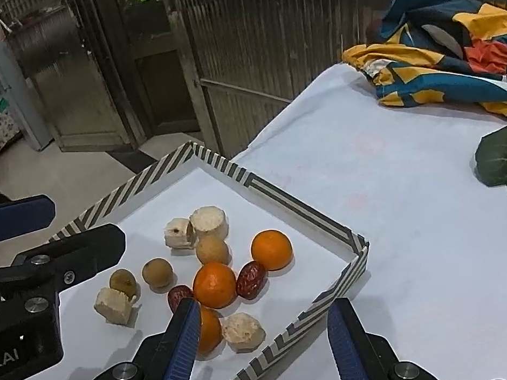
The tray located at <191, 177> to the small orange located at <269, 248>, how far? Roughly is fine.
15 centimetres

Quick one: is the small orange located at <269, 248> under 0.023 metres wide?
No

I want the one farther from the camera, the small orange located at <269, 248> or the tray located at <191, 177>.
The tray

